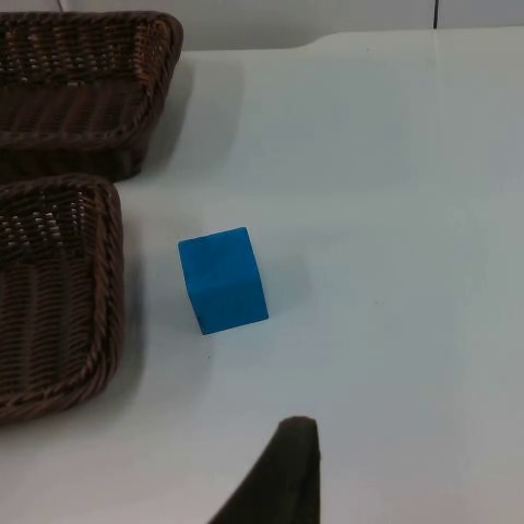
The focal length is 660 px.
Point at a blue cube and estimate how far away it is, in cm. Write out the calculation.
Pixel: (219, 266)
Endpoints: (211, 234), (234, 327)
Size in pixels = √((234 − 211)² + (327 − 234)²) = 96 px
True size ≈ 6.7 cm
Distance = focal length × true size ÷ size in pixels = 660 × 6.7 ÷ 96 = 46.1 cm
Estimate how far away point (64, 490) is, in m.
0.403
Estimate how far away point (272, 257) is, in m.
0.520
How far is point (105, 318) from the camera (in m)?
0.407
